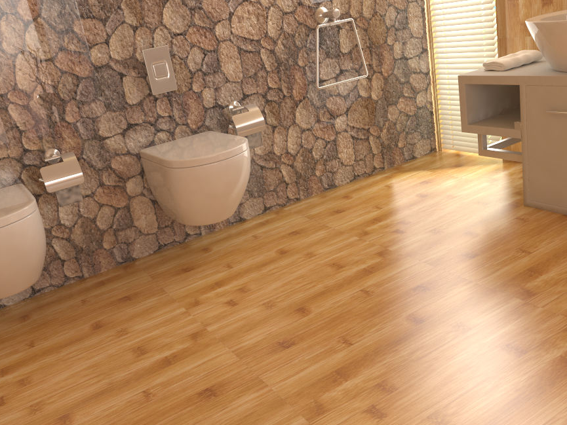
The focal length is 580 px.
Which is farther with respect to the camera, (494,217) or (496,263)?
(494,217)

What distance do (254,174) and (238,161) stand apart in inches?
24.4

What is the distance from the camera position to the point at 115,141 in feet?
8.42

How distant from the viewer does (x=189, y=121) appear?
2.73 m

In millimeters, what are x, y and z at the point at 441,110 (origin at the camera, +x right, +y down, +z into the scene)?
(956, -615, 3549)

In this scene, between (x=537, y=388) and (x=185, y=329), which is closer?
(x=537, y=388)

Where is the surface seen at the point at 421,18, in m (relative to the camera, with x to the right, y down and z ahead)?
(0.78, -1.11, 3.32)

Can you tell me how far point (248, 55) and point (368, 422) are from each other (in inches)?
75.2

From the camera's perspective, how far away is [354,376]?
5.37 ft

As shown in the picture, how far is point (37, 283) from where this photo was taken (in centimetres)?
252

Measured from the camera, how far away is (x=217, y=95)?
2.77 metres

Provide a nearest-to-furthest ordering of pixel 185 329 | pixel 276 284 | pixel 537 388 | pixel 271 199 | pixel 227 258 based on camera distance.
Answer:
pixel 537 388
pixel 185 329
pixel 276 284
pixel 227 258
pixel 271 199

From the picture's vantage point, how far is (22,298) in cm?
250

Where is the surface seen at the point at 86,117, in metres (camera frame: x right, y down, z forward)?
(-0.85, -0.41, 2.48)

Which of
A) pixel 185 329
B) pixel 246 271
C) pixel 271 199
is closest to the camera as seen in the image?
pixel 185 329

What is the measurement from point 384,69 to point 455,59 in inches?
16.6

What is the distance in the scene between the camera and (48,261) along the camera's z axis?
2519 mm

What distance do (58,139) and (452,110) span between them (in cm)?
222

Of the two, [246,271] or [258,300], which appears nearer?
[258,300]

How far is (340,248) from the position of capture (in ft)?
8.16

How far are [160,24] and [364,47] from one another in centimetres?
115

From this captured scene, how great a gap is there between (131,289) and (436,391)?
1.41 metres

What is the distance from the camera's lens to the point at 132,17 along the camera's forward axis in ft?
8.19
